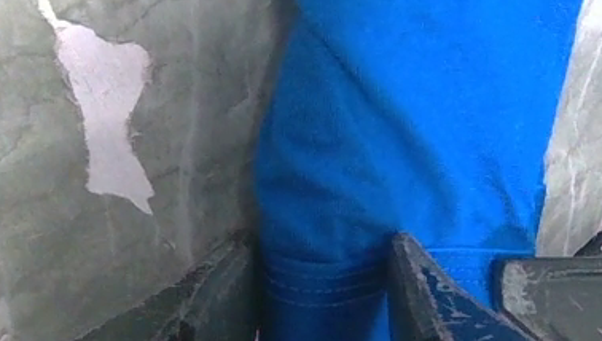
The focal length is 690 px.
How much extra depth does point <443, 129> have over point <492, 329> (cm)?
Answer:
5.7
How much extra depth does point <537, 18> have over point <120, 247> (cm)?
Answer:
2.2
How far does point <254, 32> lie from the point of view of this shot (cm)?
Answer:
14.0
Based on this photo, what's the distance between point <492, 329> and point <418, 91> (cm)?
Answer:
6.3
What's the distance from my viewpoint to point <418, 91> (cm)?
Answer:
14.1
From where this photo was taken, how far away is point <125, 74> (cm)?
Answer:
12.7
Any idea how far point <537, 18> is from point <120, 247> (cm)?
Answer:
10.7
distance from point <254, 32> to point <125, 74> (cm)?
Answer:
2.8
